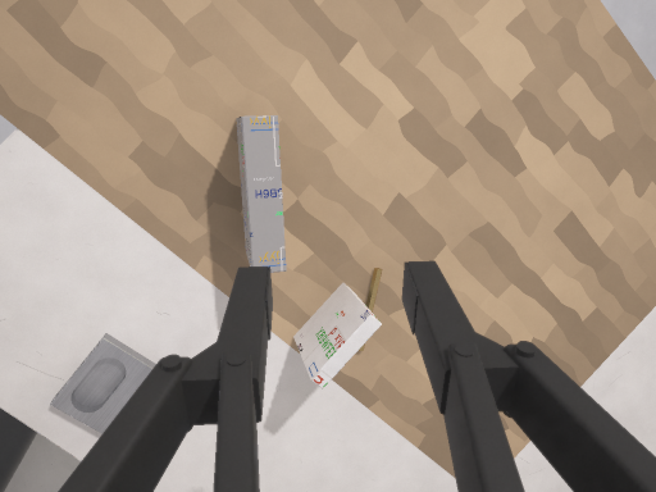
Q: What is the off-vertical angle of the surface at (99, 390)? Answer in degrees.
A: 90°
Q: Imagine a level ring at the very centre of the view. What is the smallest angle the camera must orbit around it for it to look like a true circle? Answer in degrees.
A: 18°
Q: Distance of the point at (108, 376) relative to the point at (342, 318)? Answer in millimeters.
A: 175 millimetres
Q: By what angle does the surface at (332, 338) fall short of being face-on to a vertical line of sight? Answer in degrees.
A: 90°
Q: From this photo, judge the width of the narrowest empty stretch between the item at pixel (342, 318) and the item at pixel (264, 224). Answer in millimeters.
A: 57 millimetres
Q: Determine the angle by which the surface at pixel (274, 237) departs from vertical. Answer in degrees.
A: 90°
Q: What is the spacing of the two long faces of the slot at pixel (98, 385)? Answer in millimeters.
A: 23 millimetres
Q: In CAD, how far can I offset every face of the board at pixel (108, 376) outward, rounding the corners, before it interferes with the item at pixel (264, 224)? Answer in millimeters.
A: 106 millimetres
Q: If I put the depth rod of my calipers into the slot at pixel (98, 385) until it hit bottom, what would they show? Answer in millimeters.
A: 9 millimetres
